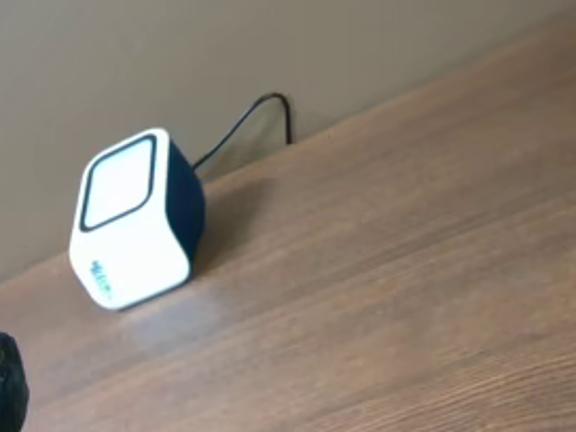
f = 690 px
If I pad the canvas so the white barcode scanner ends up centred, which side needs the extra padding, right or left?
left
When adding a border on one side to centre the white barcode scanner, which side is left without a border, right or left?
right
